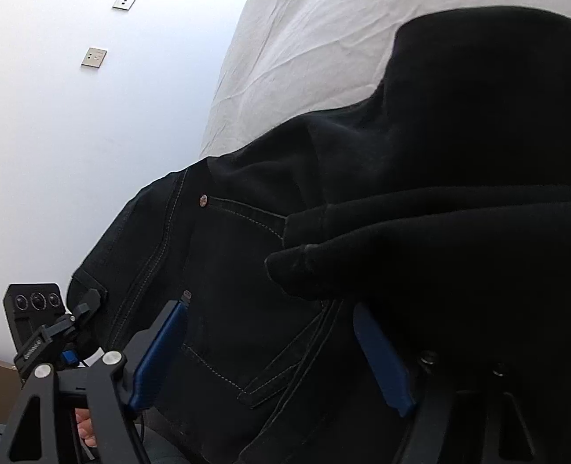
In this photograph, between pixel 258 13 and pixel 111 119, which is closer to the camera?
pixel 258 13

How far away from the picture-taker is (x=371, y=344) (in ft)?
0.311

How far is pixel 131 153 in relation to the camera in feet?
3.049

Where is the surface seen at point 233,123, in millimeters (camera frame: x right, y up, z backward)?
(-54, 115, -268)

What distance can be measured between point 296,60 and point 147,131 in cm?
98.8

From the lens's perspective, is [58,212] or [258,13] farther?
[58,212]

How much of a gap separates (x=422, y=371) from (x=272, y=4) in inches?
14.83

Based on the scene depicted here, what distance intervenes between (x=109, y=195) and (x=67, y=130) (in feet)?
1.119

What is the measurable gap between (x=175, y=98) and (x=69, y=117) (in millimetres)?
471

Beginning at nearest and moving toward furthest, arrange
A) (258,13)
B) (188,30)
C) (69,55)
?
(258,13)
(69,55)
(188,30)

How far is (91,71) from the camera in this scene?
2.480ft

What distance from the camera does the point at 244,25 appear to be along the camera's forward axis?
12.48 inches

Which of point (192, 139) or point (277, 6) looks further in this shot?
point (192, 139)

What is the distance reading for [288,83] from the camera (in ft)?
0.622

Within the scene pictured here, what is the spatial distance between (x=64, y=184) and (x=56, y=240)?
23.3 cm

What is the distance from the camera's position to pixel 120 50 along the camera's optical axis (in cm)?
79.9

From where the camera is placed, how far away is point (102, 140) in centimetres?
85.4

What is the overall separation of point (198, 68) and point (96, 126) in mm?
511

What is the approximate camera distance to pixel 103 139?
85.5 cm

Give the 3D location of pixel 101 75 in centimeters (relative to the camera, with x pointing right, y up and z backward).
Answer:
(-75.0, 65.3, -78.5)

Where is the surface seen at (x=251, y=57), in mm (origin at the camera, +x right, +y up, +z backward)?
(-37, 202, -265)

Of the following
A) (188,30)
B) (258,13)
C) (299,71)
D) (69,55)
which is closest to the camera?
(299,71)

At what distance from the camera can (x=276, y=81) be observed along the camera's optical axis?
0.676 feet
